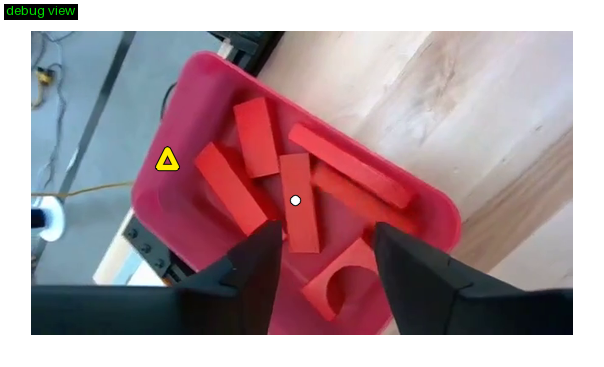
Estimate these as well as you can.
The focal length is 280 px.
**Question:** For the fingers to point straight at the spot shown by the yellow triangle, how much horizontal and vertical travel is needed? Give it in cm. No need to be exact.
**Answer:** You'd go 11 cm left and 1 cm up.

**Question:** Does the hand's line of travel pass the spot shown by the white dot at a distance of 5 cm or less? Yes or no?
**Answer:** Yes.

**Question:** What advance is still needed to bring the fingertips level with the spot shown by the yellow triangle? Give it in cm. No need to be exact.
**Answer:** That'd be 10 cm.

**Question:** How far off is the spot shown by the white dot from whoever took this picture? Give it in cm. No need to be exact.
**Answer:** Around 20 cm.

